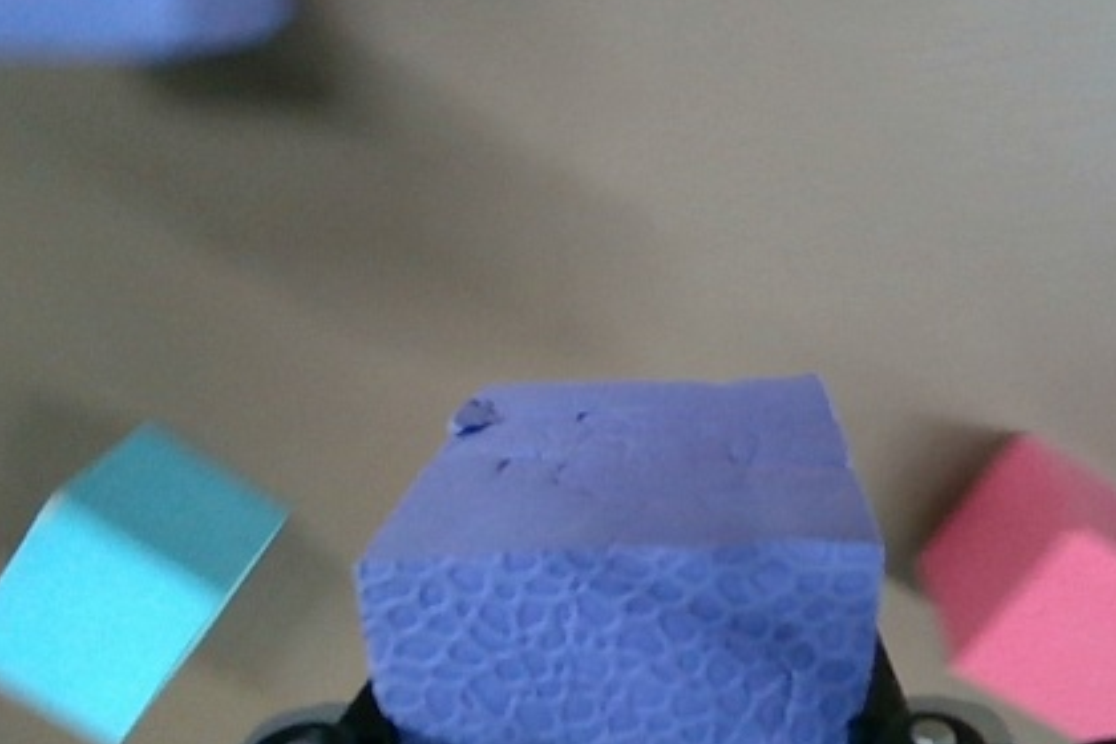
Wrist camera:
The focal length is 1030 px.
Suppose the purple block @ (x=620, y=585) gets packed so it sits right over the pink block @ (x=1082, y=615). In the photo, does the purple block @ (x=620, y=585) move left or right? right
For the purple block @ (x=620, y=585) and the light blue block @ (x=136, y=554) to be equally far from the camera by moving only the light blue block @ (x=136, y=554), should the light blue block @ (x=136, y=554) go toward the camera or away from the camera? toward the camera
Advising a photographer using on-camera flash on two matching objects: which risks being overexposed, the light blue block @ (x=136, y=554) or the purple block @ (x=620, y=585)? the purple block
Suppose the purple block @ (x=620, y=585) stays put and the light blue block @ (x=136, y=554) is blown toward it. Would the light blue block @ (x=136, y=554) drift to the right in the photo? yes
